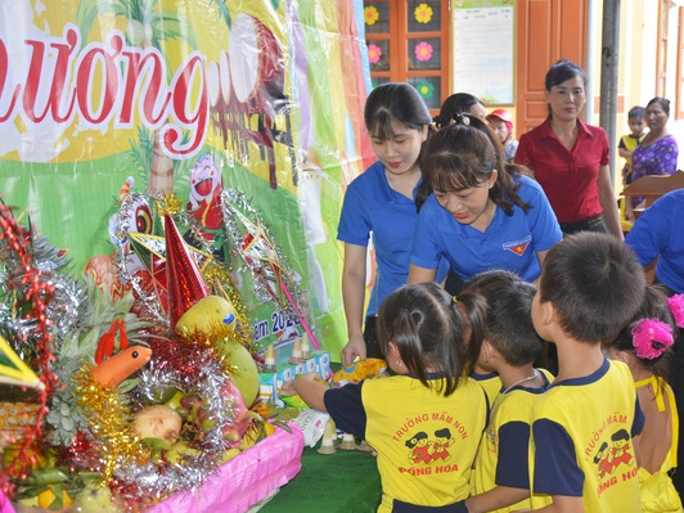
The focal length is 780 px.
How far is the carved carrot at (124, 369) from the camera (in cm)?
139.6
